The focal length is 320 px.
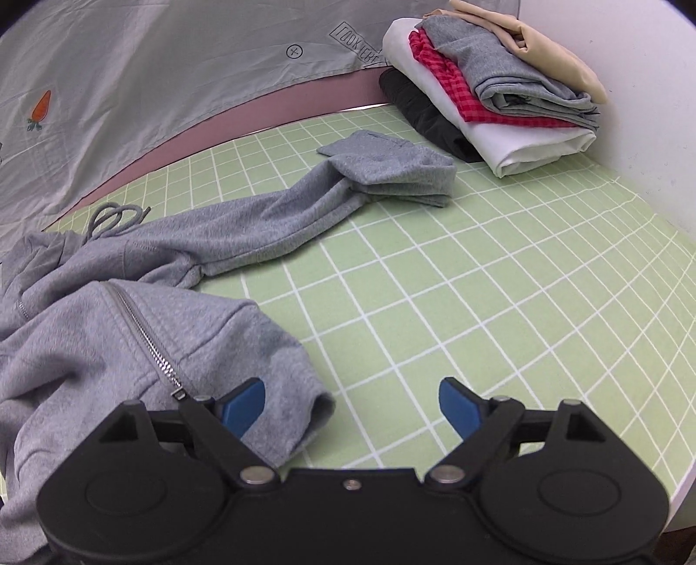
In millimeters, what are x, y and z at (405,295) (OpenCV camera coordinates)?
(38, -4, 248)

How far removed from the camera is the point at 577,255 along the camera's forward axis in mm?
272

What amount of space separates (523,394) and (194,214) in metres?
0.319

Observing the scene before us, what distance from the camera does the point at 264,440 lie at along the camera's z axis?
158 mm

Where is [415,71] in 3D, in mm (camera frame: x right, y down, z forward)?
(86, -330, 375)

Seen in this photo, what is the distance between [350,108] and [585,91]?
398 millimetres

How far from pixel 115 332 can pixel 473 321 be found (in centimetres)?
24.4

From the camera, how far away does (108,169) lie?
384mm

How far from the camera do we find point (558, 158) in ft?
1.278

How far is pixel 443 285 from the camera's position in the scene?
0.253m

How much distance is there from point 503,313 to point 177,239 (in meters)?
0.275

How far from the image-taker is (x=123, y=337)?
150 millimetres

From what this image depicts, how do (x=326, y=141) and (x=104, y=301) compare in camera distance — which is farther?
(x=326, y=141)

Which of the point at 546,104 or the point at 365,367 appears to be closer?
the point at 365,367

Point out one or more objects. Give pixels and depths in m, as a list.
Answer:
- pale grey sheet [174, 65]: 0.339 m
- hoodie [109, 339]: 0.157 m

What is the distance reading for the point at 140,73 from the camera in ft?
1.022

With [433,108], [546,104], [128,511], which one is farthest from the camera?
[433,108]

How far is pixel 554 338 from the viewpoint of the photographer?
21.7 cm
